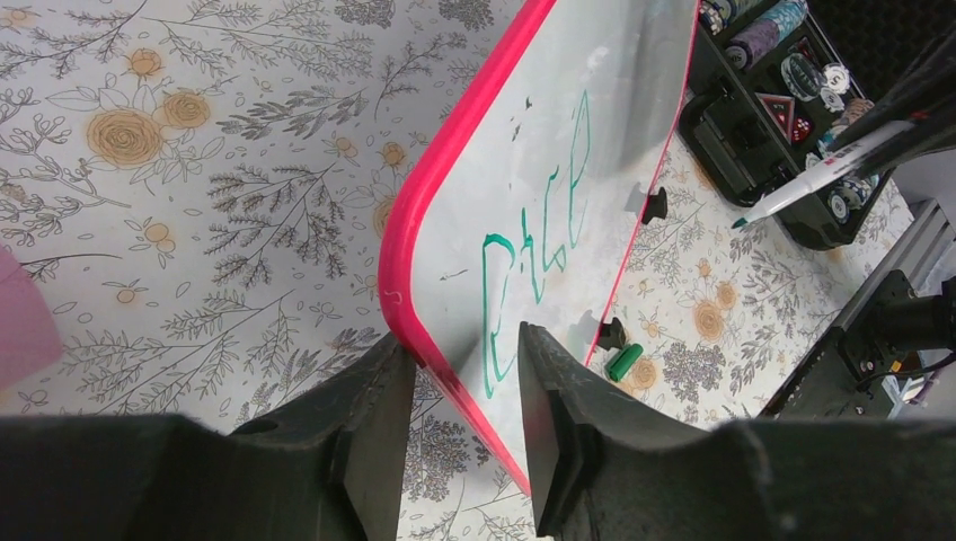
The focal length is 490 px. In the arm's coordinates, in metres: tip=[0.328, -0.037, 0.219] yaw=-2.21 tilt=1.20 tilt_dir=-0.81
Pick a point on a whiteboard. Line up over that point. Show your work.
Whiteboard: pixel (512, 230)
Spot straight below the gripper: (473, 336)
Gap right in the picture ≈ 0.012 m
Gap up in the picture ≈ 0.036 m
Picture right, in the arm's axes = (cos(yaw), sin(yaw)) = (cos(-2.21), sin(-2.21)) = (-0.597, -0.803)
Picture up, in the arm's axes = (-sin(yaw), cos(yaw)) = (0.803, -0.597)
Move = gap right × picture right + gap up × picture up = 0.012 × (-0.597, -0.803) + 0.036 × (0.803, -0.597) = (0.022, -0.031) m
New position = tip + move = (0.328, -0.037) + (0.022, -0.031) = (0.350, -0.068) m
Length of the move = √(0.022² + (-0.031)²) = 0.038 m
Already lined up (within 0.02 m)? 0.038 ≥ 0.02, so no
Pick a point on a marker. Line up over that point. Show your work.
Marker: pixel (841, 162)
Spot straight below the gripper: (473, 336)
Gap right in the picture ≈ 0.162 m
Gap up in the picture ≈ 0.083 m
Picture right, in the arm's axes = (cos(yaw), sin(yaw)) = (cos(-2.21), sin(-2.21)) = (-0.597, -0.803)
Picture up, in the arm's axes = (-sin(yaw), cos(yaw)) = (0.803, -0.597)
Move = gap right × picture right + gap up × picture up = 0.162 × (-0.597, -0.803) + 0.083 × (0.803, -0.597) = (-0.030, -0.180) m
New position = tip + move = (0.328, -0.037) + (-0.030, -0.180) = (0.298, -0.217) m
Length of the move = √((-0.030)² + (-0.180)²) = 0.182 m
Already lined up (within 0.02 m)? 0.182 ≥ 0.02, so no
